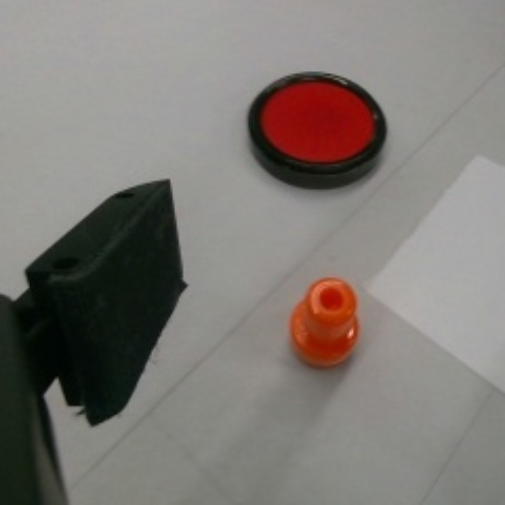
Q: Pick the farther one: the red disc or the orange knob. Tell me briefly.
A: The red disc, I'd say.
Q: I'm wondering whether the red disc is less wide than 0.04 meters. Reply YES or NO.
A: NO.
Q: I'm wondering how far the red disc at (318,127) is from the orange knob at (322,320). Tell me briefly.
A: 0.111 meters or so.
